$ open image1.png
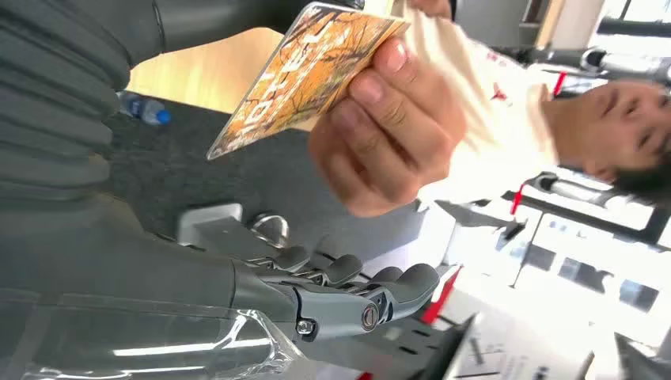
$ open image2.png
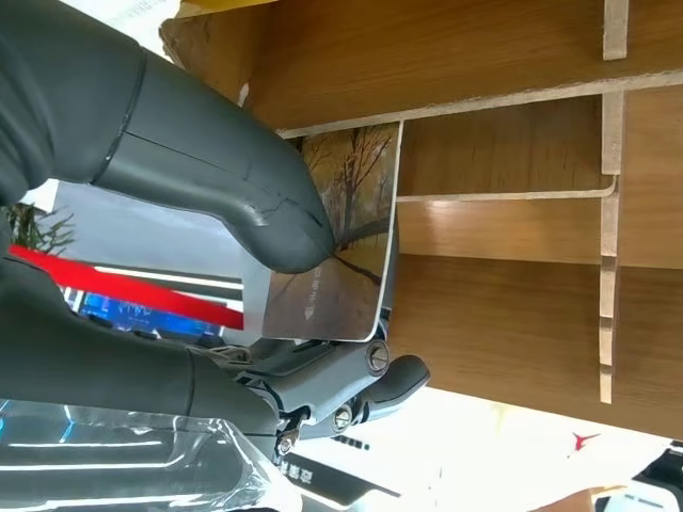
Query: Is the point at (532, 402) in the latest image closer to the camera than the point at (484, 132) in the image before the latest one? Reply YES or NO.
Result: YES.
